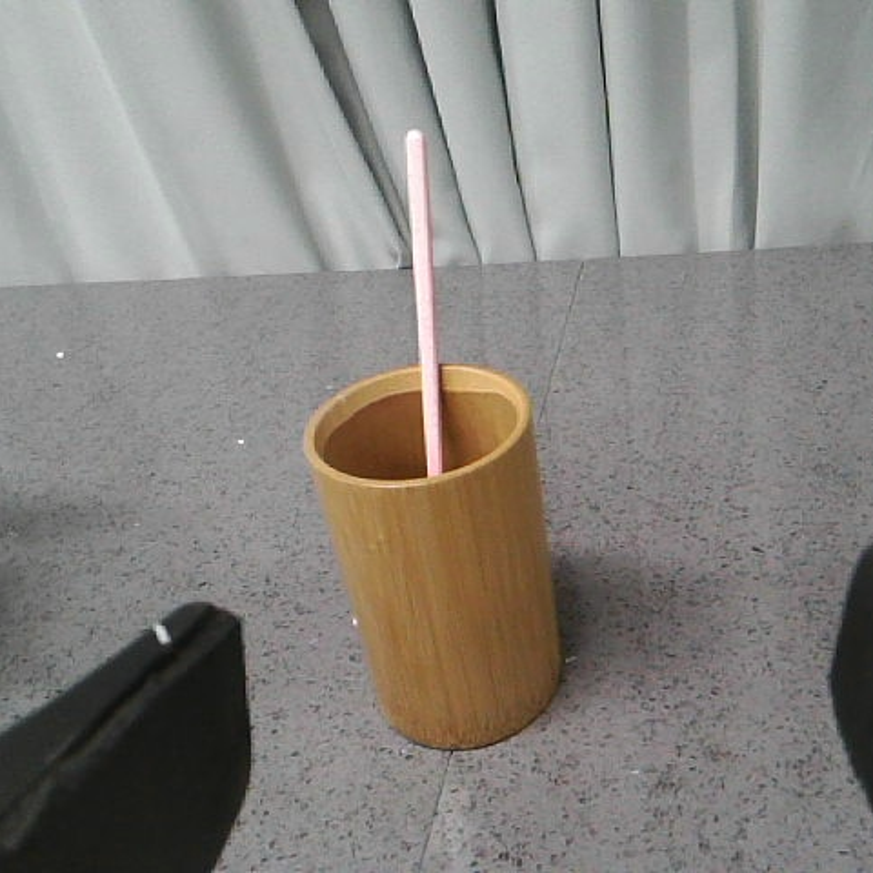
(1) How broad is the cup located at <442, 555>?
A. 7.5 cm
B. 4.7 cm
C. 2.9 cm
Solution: A
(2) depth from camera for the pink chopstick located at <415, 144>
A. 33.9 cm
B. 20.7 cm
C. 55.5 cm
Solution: A
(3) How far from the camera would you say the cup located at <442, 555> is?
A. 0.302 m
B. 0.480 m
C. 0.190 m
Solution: A
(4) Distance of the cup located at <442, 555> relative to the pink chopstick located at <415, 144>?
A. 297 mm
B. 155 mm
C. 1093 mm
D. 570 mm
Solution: B
